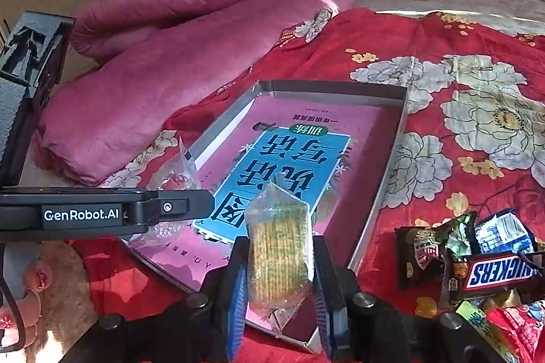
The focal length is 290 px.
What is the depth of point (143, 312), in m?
0.23
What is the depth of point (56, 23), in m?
0.09
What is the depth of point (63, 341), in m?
0.19
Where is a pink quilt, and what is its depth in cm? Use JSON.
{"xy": [191, 29], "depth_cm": 62.2}
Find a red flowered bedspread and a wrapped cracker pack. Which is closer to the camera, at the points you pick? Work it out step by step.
Red flowered bedspread: at (498, 104), depth ≈ 29.0 cm
Wrapped cracker pack: at (280, 250), depth ≈ 10.1 cm
Comparison: 10.1 < 29.0
Answer: wrapped cracker pack
